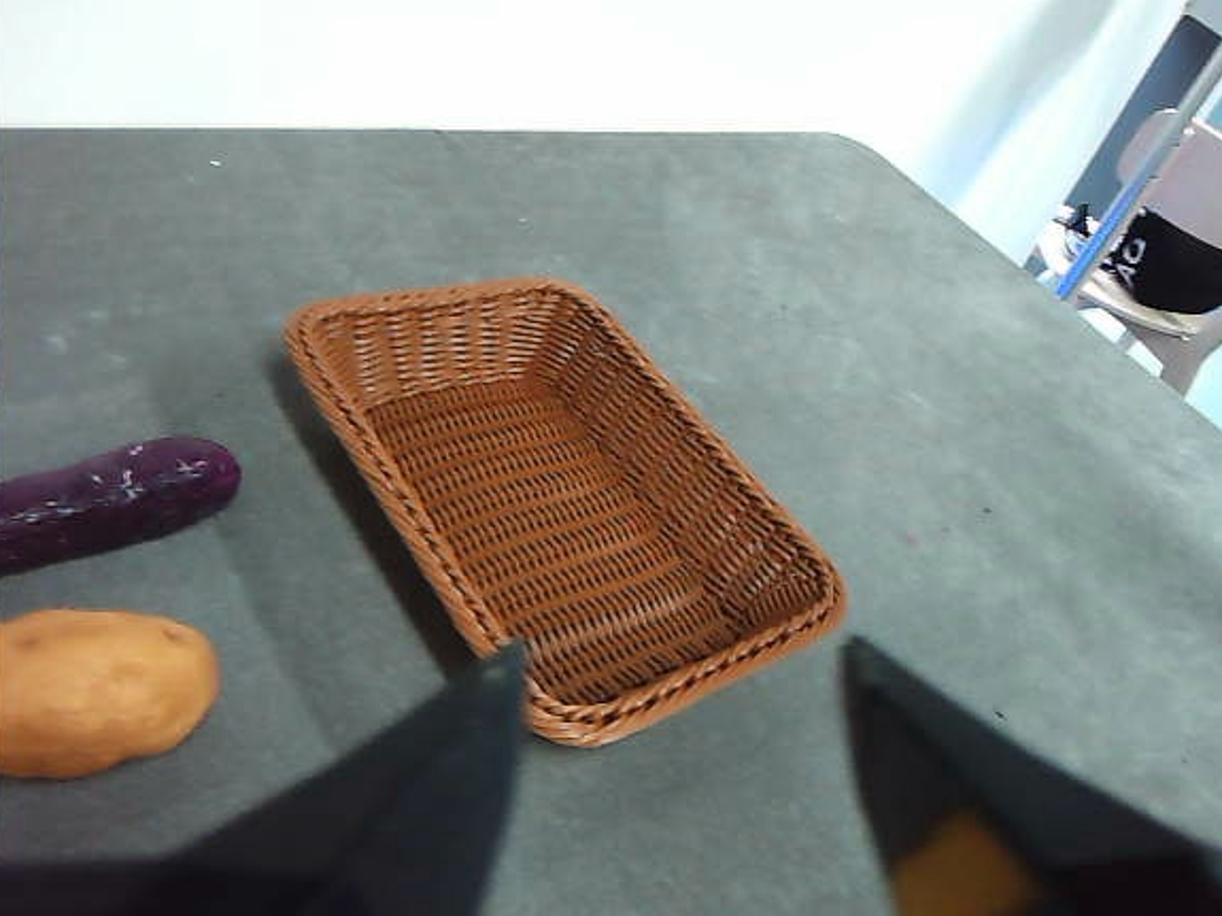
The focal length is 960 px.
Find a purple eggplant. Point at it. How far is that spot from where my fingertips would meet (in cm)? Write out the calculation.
Where the fingertips would meet: pixel (684, 670), depth ≈ 13.3 cm
Purple eggplant: pixel (132, 494), depth ≈ 43.4 cm
Forward = object depth − fingertip depth = 43.4 − 13.3 = 30.1 cm
Right of the fingertips ≈ -24.7 cm
Down from the fingertips ≈ -1.9 cm
Total distance = √(forward² + right² + down²) = √(30.1² + (-24.7)² + (-1.9)²) = 39.0 cm
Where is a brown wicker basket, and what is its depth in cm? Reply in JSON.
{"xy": [568, 504], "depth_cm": 56.0}
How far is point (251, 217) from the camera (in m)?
0.664
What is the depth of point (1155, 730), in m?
0.598
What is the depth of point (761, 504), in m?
0.534
